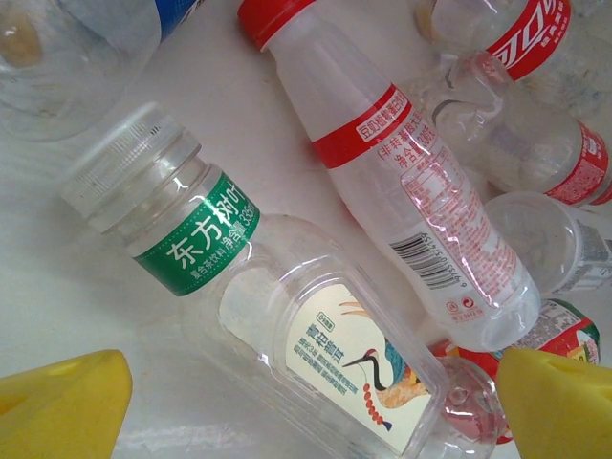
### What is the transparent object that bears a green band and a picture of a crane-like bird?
A clear plastic bottle

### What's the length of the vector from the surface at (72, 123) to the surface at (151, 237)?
3.6 centimeters

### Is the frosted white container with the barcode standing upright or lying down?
The frosted white container is lying on its side.

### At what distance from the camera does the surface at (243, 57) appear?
16.4 centimeters

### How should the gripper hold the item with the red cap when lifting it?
It should grasp the item gently around the middle of its body so that the plastic is not crushed.

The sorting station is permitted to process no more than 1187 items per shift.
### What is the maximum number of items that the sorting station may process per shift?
1187 items

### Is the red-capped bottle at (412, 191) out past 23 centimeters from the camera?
no

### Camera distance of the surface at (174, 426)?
15.1 centimeters

